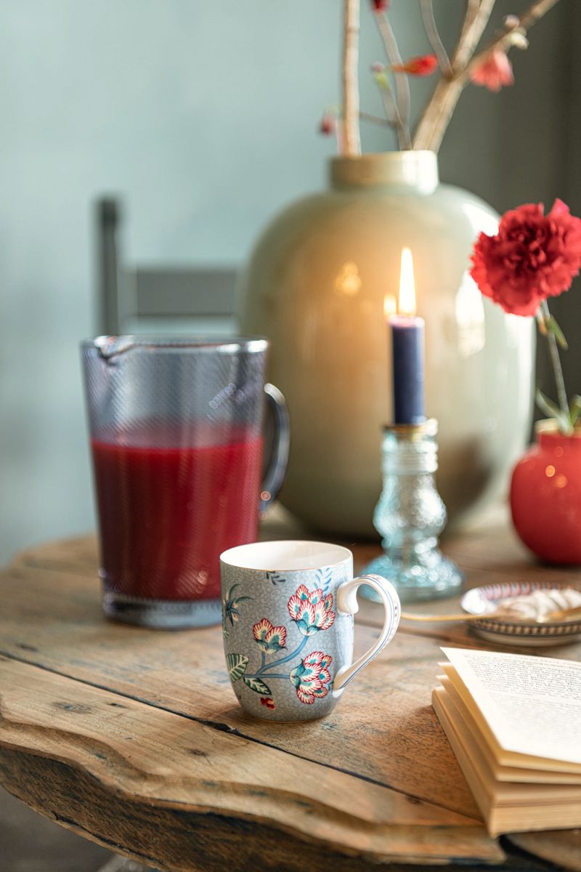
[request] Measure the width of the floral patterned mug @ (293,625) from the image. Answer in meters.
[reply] About 0.102 m.
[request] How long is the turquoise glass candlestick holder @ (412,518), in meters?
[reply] close to 0.128 m
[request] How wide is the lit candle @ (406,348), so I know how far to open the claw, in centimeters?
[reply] Somewhere near 2.1 cm.
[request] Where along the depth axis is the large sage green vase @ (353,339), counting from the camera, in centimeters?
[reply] About 119.0 cm from the camera.
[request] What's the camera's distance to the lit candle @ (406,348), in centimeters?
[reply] The depth is 107.1 cm.
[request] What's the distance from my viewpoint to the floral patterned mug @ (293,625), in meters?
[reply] That's 0.865 m.
